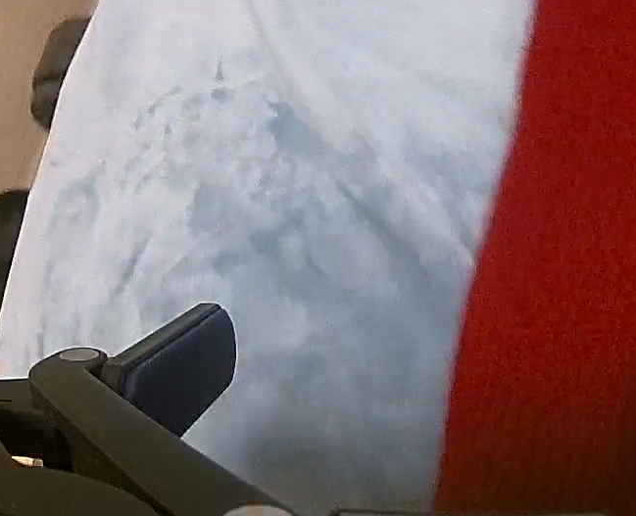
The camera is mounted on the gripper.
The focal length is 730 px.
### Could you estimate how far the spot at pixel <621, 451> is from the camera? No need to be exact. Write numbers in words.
Twenty-one centimetres.

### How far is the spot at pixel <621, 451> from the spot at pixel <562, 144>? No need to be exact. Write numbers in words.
Eleven centimetres.

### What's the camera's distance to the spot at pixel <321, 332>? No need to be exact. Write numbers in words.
Twenty-eight centimetres.

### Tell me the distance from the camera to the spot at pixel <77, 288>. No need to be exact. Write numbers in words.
Thirty-three centimetres.

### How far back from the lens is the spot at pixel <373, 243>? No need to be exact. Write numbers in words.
Twenty-eight centimetres.

